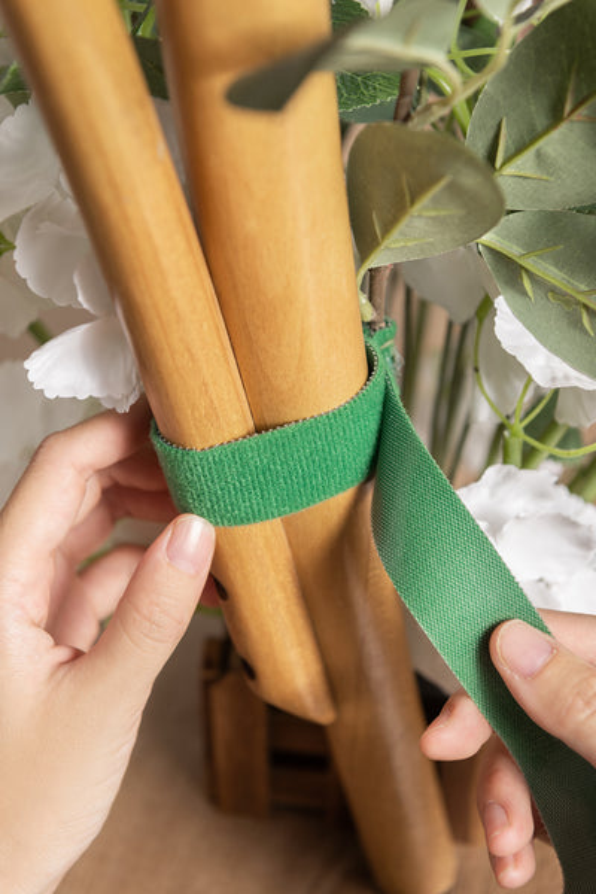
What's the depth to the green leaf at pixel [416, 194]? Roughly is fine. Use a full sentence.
The scene depth at the green leaf at pixel [416, 194] is 0.35 m.
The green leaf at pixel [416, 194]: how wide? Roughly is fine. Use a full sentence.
To fit around the green leaf at pixel [416, 194], the fingers should spread 0.05 m.
